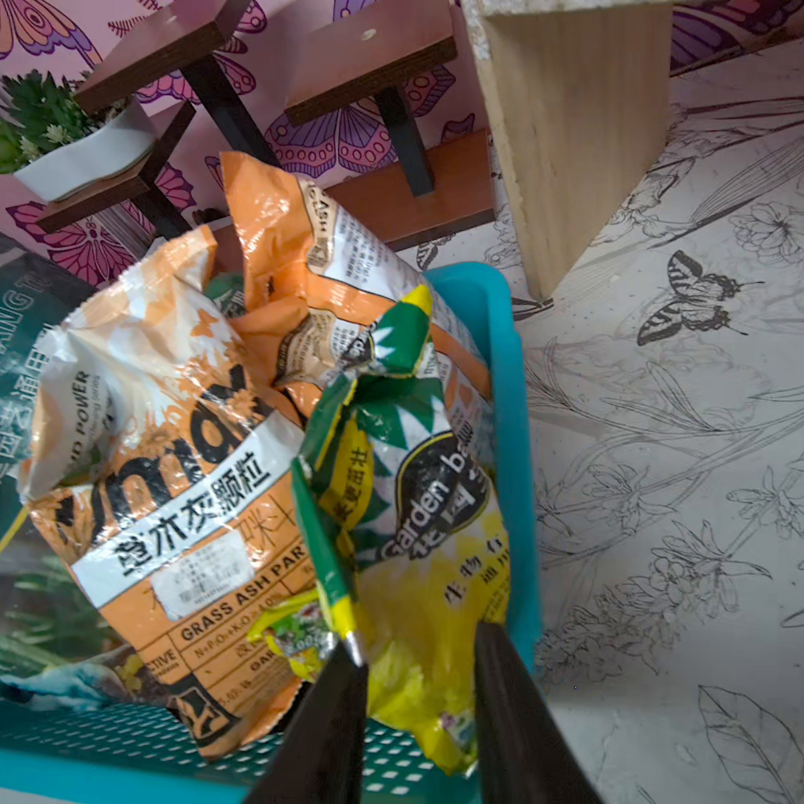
[request] Advance the TCP 2.5 cm along its approach direction: would it remain short of the teal basket at <118, 752>?
[reply] Yes.
[request] lateral offset of the teal basket at <118, 752> from the gripper fingers? No need to be exact.
[reply] Left 14 cm.
[request] In the tool frame, what's the up-or-down component of the offset to the teal basket at <118, 752> from the tool axis? No need to be exact.
[reply] Down 15 cm.
